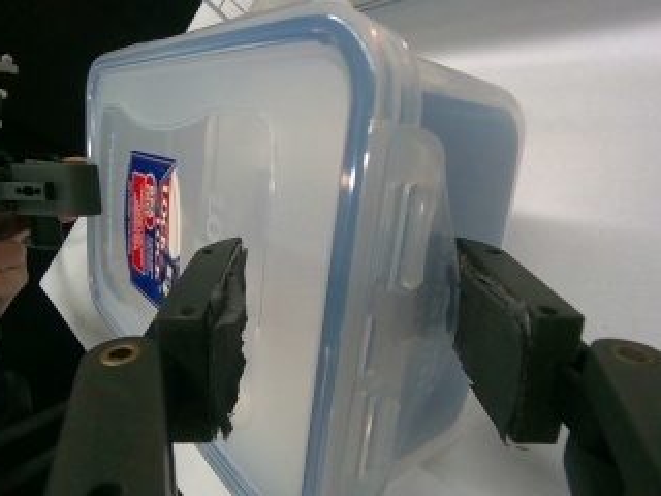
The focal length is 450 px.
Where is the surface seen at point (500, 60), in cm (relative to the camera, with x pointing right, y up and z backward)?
(7.6, 8.4, -20.3)

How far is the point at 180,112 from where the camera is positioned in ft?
0.526

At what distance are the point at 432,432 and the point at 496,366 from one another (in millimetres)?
53

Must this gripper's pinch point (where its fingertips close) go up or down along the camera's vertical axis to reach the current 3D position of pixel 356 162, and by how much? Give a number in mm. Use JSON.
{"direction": "up", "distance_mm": 21}

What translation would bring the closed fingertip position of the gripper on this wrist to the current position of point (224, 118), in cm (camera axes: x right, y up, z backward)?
(-3.3, 4.3, -1.2)

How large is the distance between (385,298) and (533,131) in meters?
0.129

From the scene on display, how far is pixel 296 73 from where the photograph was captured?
8.9 cm

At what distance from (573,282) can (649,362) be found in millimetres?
88

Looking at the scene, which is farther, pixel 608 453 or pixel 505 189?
pixel 505 189

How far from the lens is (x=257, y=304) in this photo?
110mm

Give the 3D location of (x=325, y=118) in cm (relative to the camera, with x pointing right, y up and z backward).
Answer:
(-0.1, 2.4, -8.3)

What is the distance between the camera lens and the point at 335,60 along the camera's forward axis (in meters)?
0.080

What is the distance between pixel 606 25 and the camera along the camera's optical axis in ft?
0.581

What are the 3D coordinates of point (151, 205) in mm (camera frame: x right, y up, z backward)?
(-74, 18, -183)

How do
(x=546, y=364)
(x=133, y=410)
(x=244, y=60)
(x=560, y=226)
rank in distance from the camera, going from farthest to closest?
(x=560, y=226) > (x=244, y=60) > (x=546, y=364) > (x=133, y=410)

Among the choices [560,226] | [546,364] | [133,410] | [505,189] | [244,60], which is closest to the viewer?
[133,410]

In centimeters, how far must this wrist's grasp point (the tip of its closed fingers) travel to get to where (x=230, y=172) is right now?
4.3

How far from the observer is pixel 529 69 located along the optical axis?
19.1 centimetres

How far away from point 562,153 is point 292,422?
5.41 inches

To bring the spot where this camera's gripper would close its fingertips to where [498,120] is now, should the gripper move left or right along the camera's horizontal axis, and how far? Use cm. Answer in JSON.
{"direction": "right", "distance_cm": 3.9}

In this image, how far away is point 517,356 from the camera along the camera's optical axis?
0.074 metres

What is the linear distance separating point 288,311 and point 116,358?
0.130 feet

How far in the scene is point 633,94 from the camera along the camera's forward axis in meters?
0.160

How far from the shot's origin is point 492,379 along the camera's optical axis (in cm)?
8.2

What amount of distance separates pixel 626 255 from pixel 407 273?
94 mm

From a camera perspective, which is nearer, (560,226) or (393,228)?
(393,228)

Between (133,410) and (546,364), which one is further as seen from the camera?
(546,364)
